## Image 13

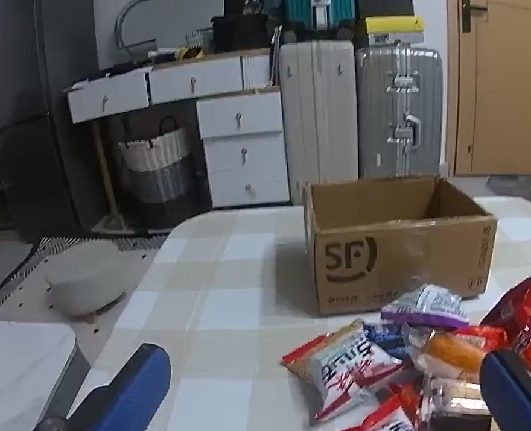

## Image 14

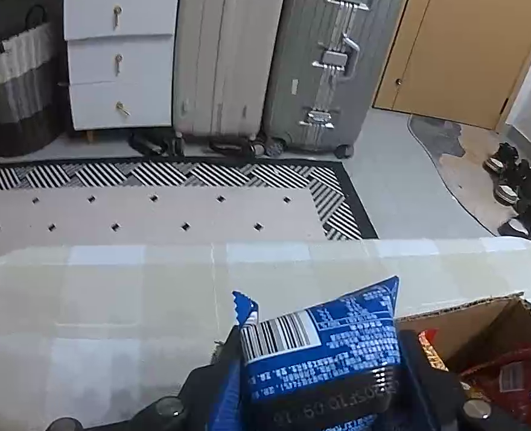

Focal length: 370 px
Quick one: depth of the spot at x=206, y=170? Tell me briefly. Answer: I'd estimate 122 centimeters.
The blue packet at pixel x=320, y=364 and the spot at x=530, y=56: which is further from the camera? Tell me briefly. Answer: The spot at x=530, y=56, by depth.
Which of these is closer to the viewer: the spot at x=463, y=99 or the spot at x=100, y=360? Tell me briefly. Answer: I'd say the spot at x=100, y=360.
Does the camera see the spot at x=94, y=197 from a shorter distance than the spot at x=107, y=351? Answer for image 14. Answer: nope
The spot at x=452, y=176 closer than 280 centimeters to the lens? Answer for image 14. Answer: yep
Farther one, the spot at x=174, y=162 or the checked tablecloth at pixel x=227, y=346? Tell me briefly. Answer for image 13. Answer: My answer is the spot at x=174, y=162.
